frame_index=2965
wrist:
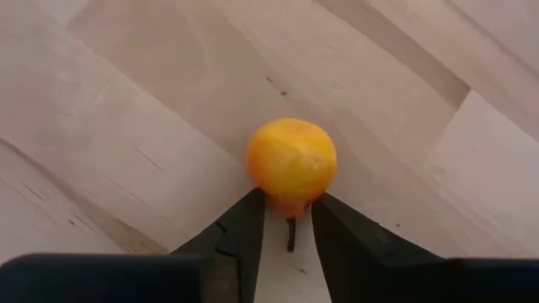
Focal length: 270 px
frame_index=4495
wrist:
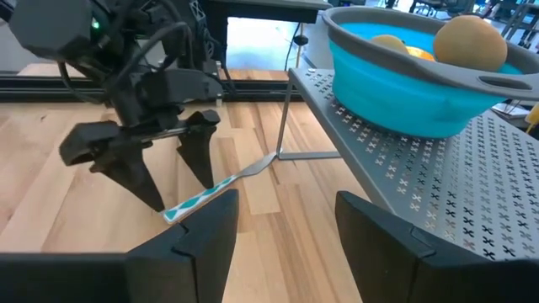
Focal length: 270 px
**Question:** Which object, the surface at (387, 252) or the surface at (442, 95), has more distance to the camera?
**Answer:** surface at (442, 95)

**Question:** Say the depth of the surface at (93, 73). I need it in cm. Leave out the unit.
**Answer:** 26.4

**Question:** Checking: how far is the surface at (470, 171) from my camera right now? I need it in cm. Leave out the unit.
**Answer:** 23.0

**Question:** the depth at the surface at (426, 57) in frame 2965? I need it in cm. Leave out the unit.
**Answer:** 12.3

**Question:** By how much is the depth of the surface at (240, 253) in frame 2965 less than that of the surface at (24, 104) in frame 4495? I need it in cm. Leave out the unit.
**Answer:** 43.0

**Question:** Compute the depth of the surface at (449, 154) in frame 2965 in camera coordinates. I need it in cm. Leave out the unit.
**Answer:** 12.1

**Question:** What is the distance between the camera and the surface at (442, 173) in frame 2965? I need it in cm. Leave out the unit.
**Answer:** 12.0

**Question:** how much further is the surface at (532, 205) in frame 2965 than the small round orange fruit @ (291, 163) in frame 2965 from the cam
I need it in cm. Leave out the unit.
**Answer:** 3.5

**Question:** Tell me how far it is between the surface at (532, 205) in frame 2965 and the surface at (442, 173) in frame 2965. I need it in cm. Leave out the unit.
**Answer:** 4.6

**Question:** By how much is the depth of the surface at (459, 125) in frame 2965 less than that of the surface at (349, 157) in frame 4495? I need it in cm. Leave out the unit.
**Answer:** 11.1

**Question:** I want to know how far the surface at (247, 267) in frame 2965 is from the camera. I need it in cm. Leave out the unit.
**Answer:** 6.7

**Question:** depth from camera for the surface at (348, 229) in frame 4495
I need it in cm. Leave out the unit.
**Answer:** 9.3

